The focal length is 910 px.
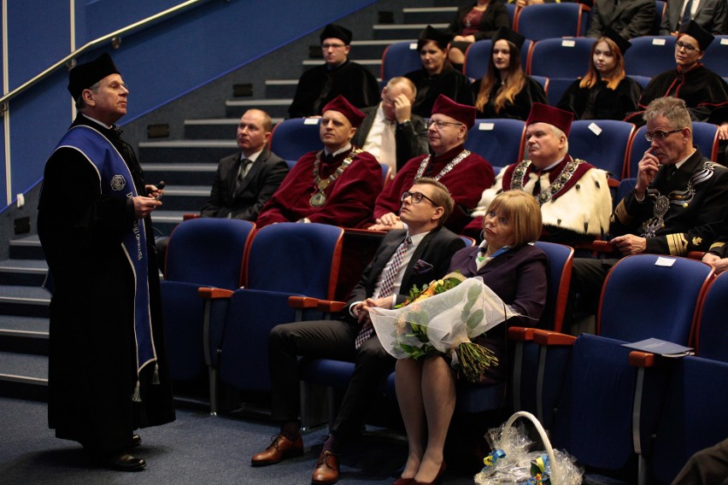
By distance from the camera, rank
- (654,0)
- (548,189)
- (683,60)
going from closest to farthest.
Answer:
(548,189), (683,60), (654,0)

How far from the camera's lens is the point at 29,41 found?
651 centimetres

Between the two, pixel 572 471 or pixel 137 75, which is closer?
pixel 572 471

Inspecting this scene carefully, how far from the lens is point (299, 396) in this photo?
3.87 metres

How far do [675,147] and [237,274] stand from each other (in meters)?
2.16

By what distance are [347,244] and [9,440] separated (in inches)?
69.2

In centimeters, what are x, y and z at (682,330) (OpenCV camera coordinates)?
(115, 32, 328)

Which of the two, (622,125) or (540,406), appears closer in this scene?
(540,406)

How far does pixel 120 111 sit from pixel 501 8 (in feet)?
14.4

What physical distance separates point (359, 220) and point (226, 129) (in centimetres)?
258

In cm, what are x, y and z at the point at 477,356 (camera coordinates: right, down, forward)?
(42, 42, 335)

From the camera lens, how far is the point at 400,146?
5355 mm

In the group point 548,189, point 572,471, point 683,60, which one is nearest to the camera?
point 572,471

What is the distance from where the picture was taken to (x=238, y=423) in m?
4.25

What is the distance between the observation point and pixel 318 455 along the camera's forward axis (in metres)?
3.83

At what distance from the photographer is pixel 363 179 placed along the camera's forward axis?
4.98 meters

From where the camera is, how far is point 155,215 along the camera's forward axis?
6242mm

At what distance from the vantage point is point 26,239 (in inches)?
250

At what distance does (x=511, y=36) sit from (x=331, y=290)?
288 centimetres

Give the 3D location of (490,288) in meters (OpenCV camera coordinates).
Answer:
(0.49, 0.18, 3.57)

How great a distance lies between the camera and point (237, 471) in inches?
141

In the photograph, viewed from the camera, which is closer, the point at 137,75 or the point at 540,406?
the point at 540,406

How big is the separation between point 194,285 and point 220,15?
152 inches
